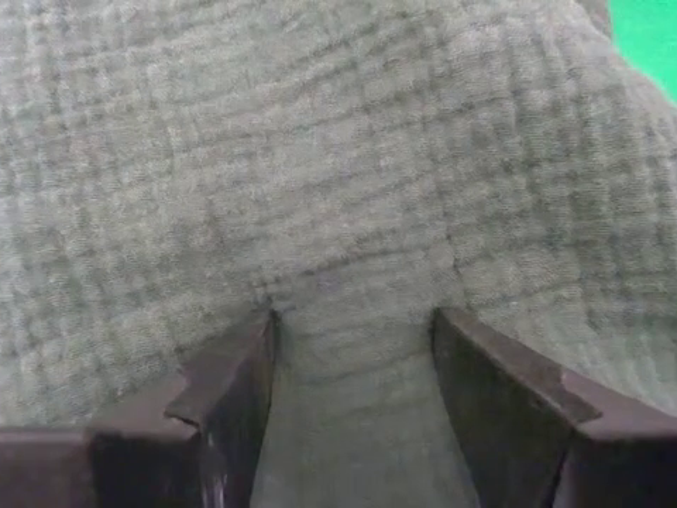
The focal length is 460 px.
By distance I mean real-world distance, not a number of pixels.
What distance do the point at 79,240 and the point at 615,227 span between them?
119 millimetres

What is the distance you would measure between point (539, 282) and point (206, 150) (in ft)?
0.273

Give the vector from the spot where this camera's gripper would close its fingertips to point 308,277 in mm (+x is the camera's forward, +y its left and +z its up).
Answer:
(-5, 13, 14)

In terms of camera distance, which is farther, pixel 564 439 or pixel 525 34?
pixel 525 34

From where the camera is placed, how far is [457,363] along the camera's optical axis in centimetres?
9.8

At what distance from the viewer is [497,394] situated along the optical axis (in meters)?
0.082

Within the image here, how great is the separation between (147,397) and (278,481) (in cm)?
5.4

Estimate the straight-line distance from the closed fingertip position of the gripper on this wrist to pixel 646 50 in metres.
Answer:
0.123

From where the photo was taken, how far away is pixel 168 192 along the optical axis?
0.103 metres

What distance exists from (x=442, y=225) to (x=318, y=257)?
30 mm

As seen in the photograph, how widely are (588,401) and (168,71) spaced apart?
0.353 ft

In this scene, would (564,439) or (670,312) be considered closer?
(564,439)

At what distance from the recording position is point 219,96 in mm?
107

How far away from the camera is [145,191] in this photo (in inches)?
4.03

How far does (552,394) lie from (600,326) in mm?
51

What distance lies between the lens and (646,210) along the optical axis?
0.101 m

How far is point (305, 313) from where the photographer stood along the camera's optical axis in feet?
0.344

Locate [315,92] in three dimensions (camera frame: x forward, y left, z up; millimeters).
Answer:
(108, 6, 38)

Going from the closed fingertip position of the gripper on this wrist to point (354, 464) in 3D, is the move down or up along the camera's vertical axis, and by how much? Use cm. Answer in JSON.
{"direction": "down", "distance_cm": 3.0}

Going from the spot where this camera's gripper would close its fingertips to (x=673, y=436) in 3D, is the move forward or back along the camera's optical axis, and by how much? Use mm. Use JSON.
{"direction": "back", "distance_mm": 61}

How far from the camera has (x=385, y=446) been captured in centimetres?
10.5

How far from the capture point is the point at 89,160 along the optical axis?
0.335 feet

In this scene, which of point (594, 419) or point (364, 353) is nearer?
point (594, 419)

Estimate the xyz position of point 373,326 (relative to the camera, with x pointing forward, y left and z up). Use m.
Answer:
(0.106, -0.008, -0.017)

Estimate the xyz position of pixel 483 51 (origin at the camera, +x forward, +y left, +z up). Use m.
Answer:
(0.100, -0.031, 0.044)
